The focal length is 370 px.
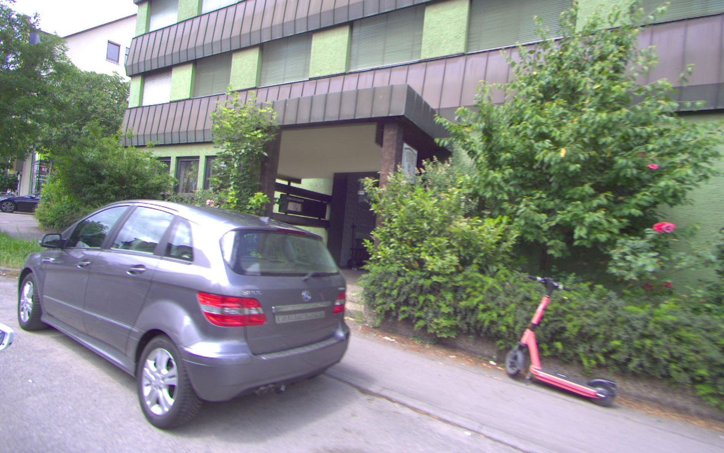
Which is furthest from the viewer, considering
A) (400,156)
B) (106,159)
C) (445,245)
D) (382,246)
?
(106,159)

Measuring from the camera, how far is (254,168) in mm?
8189

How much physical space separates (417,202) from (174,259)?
3809 millimetres

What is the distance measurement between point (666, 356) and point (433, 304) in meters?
2.66

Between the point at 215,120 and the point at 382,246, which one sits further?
the point at 215,120

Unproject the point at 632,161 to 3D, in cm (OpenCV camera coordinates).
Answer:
(348, -94, 482)

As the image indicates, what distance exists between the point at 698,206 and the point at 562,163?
9.31ft

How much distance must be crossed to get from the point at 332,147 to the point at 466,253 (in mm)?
3237

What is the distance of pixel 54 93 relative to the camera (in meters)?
10.3

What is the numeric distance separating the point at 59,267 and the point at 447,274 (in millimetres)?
4460

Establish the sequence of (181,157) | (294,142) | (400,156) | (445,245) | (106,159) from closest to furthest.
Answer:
(445,245), (400,156), (294,142), (106,159), (181,157)

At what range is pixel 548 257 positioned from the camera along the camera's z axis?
20.8ft

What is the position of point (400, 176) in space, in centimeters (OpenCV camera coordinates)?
(59, -93, 600)

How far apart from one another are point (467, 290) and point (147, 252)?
4.07 meters

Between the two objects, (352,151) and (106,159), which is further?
(106,159)

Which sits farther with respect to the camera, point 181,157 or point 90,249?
point 181,157

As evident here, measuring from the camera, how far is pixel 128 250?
3364 millimetres

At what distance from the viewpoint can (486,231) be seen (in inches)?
218

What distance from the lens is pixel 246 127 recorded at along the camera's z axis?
721 cm

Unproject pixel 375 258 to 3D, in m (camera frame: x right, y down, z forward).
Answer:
(0.20, 0.35, 6.24)

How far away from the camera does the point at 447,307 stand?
17.2ft

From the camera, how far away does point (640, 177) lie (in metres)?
5.66

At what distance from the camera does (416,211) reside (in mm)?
5851
